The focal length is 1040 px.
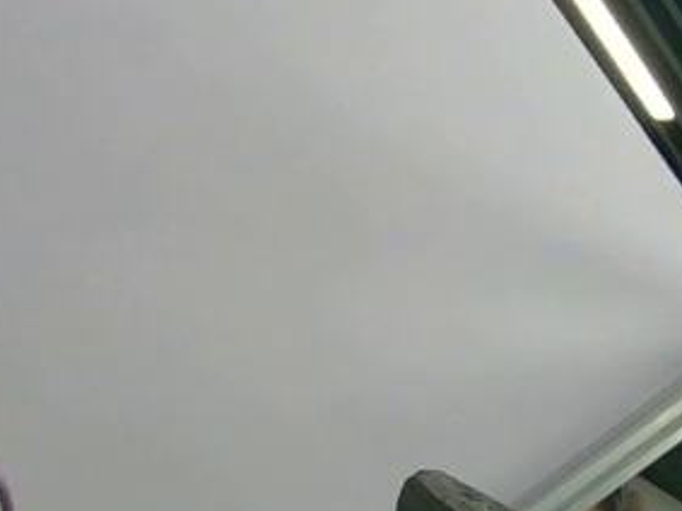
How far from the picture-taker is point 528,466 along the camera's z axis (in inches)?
34.86

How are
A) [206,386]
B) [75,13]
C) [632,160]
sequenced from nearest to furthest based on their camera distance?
[75,13] → [206,386] → [632,160]

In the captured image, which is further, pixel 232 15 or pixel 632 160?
pixel 632 160

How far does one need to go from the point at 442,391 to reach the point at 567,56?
0.271 metres

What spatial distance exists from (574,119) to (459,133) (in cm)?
9.0

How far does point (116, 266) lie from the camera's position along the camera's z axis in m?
0.785

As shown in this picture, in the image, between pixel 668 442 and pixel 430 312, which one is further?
pixel 668 442

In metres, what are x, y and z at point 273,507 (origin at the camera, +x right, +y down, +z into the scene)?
(-0.055, 0.203, 0.838)

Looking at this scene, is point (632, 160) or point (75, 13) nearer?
point (75, 13)

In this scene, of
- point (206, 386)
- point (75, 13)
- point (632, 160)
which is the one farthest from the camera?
point (632, 160)

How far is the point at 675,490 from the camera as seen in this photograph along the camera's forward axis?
440.2 centimetres

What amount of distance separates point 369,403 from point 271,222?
0.165m

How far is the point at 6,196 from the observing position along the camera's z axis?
758mm

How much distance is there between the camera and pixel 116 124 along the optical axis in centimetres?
77.4

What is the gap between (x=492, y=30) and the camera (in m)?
0.843

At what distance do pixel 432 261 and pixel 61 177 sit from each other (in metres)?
0.294

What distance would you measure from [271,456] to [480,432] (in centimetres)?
17.0

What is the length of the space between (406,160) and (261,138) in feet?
0.370

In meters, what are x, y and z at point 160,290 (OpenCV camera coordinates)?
(-0.139, 0.026, 0.795)

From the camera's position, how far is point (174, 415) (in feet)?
2.654

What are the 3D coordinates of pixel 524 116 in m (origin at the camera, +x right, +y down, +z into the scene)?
(0.132, -0.103, 0.856)

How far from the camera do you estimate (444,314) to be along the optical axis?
0.855 metres

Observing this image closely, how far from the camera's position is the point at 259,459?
0.830 m
